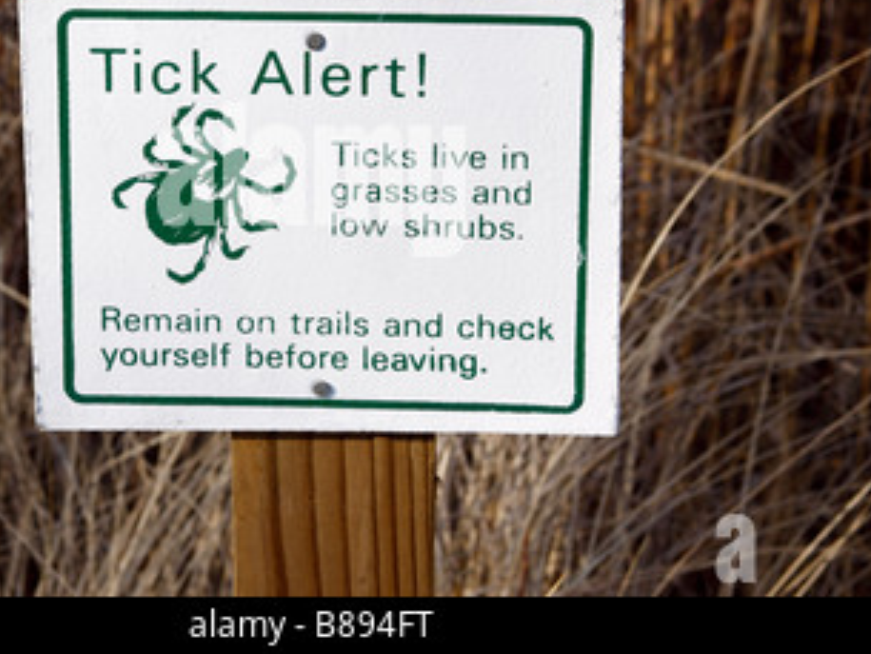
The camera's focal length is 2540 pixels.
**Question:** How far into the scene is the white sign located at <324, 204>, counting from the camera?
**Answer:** 109.8cm.

